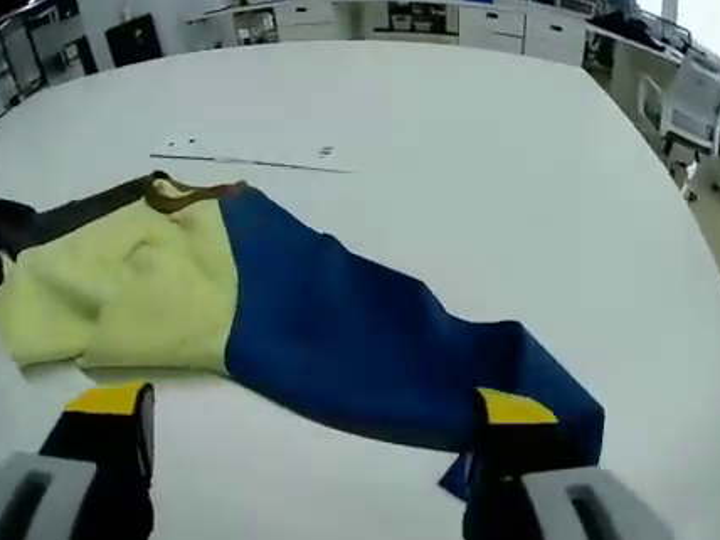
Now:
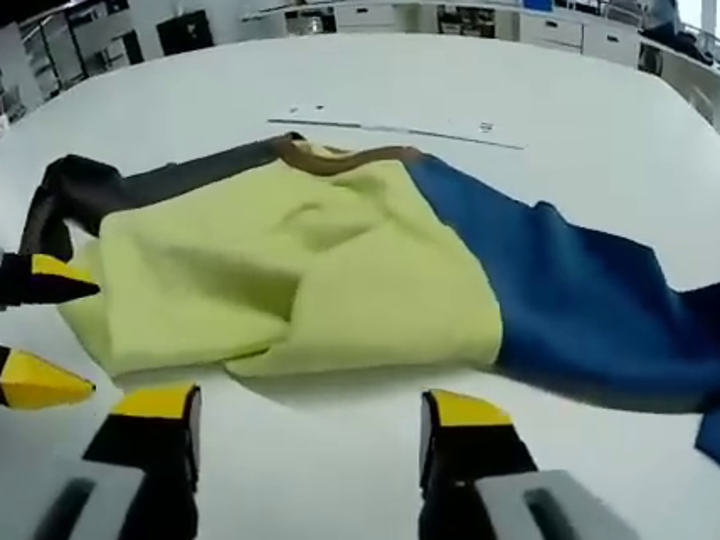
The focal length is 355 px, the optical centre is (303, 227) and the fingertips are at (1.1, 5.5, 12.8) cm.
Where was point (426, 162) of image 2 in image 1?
[247, 197]
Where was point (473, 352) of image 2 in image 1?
[202, 362]
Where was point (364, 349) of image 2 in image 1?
[132, 353]
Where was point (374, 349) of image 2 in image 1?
[138, 353]
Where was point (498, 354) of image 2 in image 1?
[225, 366]
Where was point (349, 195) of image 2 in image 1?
[175, 231]
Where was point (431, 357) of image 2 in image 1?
[177, 362]
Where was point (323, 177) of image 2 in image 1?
[165, 214]
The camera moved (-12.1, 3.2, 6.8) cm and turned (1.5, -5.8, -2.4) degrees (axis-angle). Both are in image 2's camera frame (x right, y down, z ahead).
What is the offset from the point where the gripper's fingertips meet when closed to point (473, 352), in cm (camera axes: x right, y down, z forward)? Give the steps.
Match in image 1: (202, 362)
Lens distortion: too large to triangulate
Depth ≈ 14.3 cm
Right of the camera ≈ 7.8 cm
Down from the camera ≈ 5.7 cm
From the fingertips = (right, down, depth) - fingertips = (7.8, 5.7, 14.3) - (1.1, 5.5, 12.8) = (6.7, 0.2, 1.5) cm
Between the fingers? no
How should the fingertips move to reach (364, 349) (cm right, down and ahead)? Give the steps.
Match in image 1: (132, 353)
Lens distortion: too large to triangulate
Depth ≈ 14.5 cm
Right of the camera ≈ 2.6 cm
Down from the camera ≈ 5.2 cm
From the fingertips = (right, down, depth) - fingertips = (2.6, 5.2, 14.5) - (1.1, 5.5, 12.8) = (1.5, -0.3, 1.7) cm
Between the fingers? no
